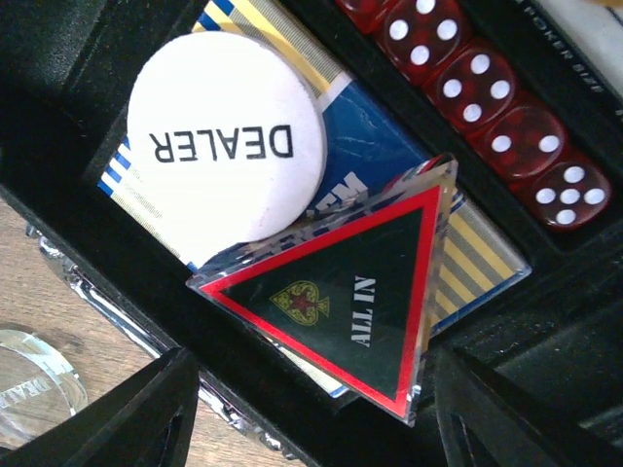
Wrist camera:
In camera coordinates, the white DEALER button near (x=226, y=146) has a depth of 84 mm.
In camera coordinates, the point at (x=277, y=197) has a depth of 86 mm.
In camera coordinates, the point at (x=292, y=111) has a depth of 79 mm.
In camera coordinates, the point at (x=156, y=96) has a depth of 82 mm.
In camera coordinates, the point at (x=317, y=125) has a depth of 79 mm.
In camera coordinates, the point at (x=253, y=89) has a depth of 79 mm.
